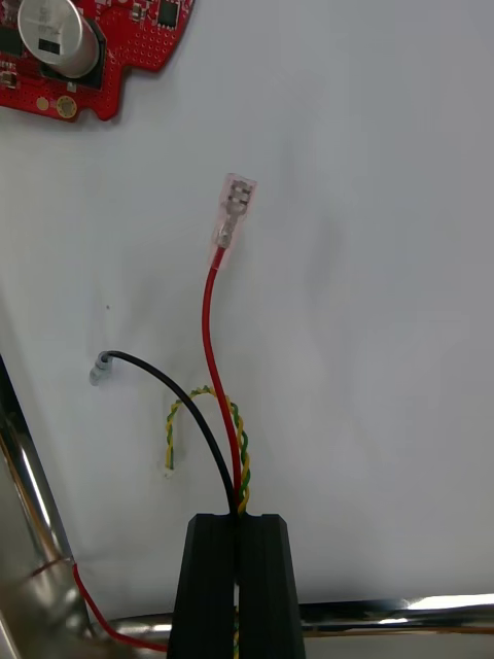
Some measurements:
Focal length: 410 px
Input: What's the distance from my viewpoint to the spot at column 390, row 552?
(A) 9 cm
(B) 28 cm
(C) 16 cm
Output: C
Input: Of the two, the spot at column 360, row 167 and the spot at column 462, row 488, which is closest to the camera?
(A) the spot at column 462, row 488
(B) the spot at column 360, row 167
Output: B
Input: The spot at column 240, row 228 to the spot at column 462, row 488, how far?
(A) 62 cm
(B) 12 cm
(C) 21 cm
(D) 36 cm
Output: B
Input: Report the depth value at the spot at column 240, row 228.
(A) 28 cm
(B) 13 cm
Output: B
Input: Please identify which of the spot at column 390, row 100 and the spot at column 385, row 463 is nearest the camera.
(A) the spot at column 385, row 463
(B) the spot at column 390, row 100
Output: B
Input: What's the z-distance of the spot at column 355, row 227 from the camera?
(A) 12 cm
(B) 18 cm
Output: A
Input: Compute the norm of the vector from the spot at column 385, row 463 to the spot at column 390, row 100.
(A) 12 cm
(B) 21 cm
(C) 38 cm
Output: A
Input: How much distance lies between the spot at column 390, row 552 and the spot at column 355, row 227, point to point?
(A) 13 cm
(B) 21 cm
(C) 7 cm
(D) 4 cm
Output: A
